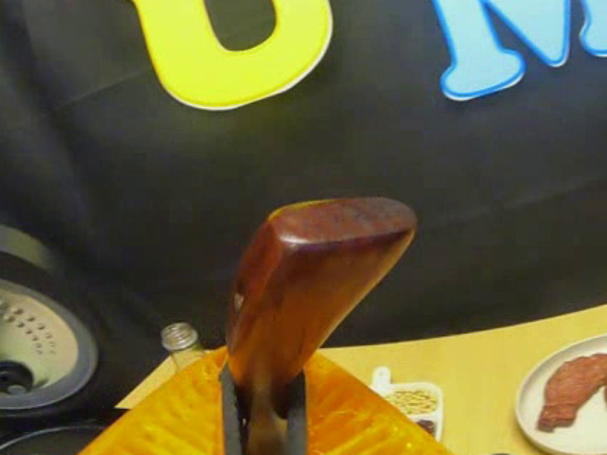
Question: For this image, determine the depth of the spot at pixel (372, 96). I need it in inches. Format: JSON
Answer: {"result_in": 24.2}

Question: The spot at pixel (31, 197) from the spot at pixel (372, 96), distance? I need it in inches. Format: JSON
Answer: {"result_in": 26.7}

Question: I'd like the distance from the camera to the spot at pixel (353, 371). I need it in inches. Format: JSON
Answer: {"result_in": 24.7}

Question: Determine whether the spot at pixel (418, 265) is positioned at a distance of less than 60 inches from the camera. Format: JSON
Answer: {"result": true}

